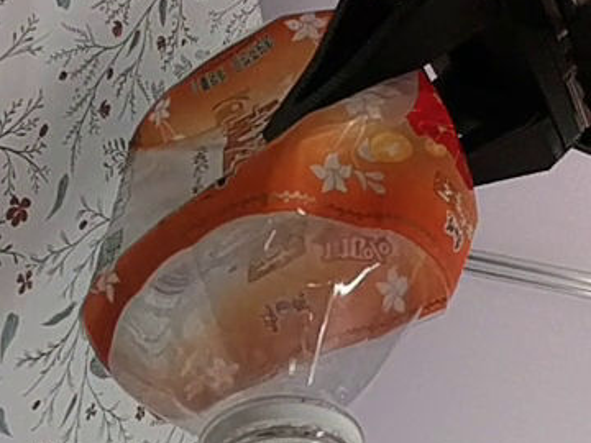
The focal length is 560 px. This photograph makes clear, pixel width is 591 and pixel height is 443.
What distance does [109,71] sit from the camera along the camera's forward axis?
358 millimetres

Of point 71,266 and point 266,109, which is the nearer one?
point 266,109

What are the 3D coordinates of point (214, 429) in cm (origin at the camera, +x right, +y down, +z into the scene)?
(-1.4, 3.7, 9.4)

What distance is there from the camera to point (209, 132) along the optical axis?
18.2 cm

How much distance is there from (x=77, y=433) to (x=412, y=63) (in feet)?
1.223

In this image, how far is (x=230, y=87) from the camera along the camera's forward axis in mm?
193

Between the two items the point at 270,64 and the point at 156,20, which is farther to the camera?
the point at 156,20

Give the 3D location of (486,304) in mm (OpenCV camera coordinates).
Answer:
(307, 131, 855)

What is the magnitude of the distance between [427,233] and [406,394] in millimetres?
725

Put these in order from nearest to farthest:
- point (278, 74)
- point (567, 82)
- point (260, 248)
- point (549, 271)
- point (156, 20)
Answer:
point (260, 248), point (567, 82), point (278, 74), point (156, 20), point (549, 271)

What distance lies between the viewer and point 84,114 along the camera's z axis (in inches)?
13.49

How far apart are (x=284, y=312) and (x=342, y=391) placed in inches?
0.85

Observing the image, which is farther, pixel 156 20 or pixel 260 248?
pixel 156 20

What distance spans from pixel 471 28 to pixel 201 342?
108 mm

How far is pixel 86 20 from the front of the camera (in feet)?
1.067

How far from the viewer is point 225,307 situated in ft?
0.375

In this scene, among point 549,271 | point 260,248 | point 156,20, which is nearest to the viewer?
point 260,248

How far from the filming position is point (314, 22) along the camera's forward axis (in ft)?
0.667

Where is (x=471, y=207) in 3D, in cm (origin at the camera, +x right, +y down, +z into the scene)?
(4.5, -0.4, 13.9)

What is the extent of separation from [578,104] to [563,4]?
0.113 feet

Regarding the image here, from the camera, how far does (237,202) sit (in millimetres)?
118

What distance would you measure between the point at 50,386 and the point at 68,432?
0.168 feet

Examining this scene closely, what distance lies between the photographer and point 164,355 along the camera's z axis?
0.117m
